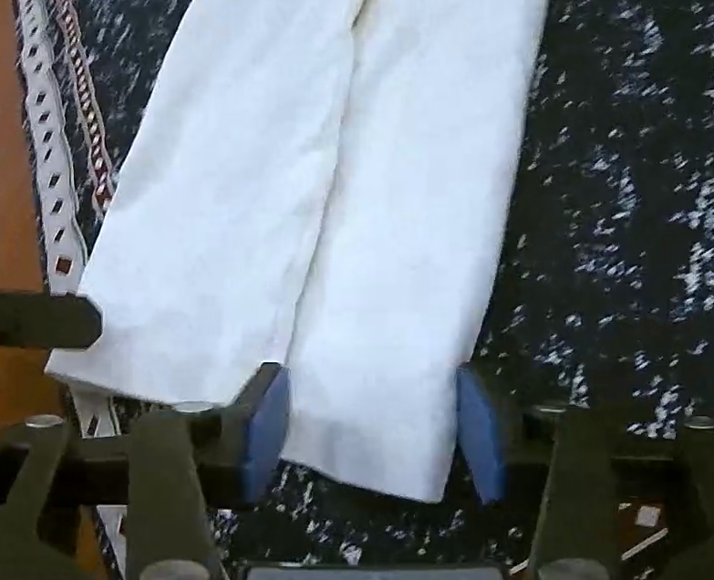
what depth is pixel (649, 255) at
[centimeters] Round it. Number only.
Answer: 16
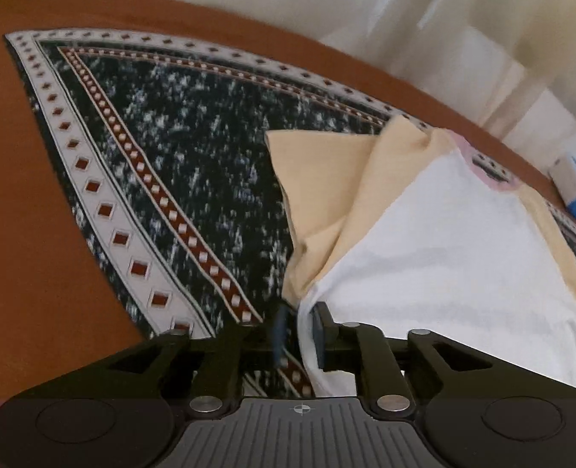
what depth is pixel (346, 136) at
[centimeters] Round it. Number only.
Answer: 25
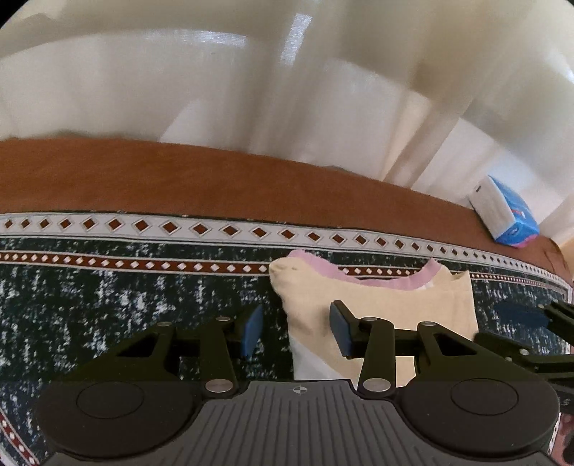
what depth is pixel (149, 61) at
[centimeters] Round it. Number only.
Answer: 16
